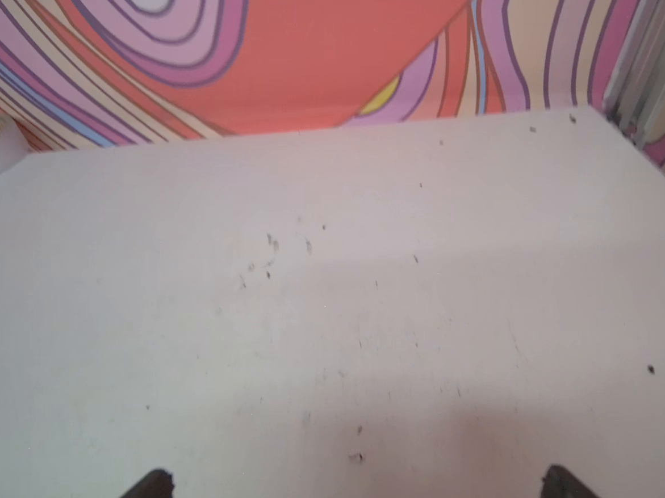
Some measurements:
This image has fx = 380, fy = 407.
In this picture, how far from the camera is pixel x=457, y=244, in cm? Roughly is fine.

Approx. 26 cm.

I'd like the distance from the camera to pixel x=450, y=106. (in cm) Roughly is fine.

Approx. 41 cm.

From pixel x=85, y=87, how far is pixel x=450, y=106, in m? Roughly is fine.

Approx. 0.37 m.

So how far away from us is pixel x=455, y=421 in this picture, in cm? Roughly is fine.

Approx. 17 cm.

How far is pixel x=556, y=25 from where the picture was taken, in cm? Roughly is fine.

Approx. 36 cm.

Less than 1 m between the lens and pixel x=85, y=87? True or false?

True.

